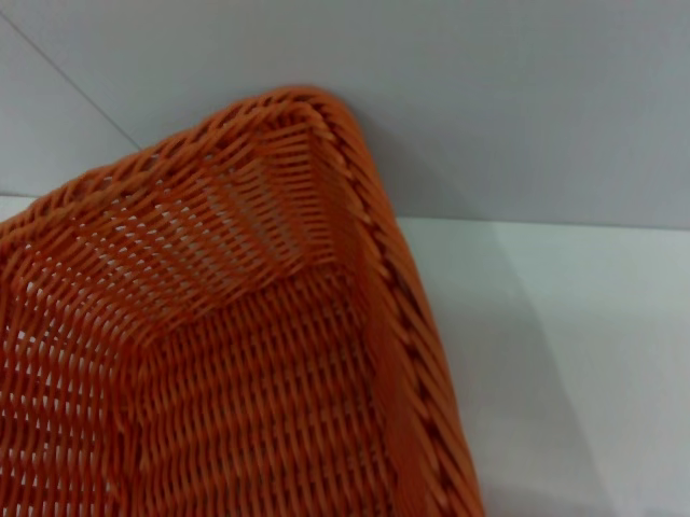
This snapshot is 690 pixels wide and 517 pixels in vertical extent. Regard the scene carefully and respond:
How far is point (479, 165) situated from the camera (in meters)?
0.29

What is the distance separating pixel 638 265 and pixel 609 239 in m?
0.02

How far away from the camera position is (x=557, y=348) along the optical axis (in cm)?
30.0

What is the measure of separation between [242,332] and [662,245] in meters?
0.21

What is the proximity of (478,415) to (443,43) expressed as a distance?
0.17 metres

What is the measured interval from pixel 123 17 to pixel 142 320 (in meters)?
0.17

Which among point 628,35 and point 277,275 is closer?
point 628,35

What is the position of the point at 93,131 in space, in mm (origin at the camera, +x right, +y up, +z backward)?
(-139, 69, -353)

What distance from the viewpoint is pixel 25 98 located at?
34.1 cm

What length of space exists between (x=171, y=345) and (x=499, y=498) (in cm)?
19.5

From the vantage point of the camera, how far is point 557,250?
1.058 ft

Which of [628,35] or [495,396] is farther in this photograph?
[495,396]

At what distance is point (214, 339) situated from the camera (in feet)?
1.19

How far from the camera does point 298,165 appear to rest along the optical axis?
0.30 meters

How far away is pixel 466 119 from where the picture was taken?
265 millimetres

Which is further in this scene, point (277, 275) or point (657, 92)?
point (277, 275)

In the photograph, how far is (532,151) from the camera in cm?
27.4

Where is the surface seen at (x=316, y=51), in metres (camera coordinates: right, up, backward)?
(-0.014, 0.080, -0.250)

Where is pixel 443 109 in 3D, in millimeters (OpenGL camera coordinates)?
(37, 61, -262)

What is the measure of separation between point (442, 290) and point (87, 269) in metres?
0.18

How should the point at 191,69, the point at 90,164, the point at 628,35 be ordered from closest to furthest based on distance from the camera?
1. the point at 628,35
2. the point at 191,69
3. the point at 90,164

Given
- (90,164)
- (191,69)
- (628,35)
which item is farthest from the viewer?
(90,164)

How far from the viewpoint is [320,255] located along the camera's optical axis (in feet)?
1.15
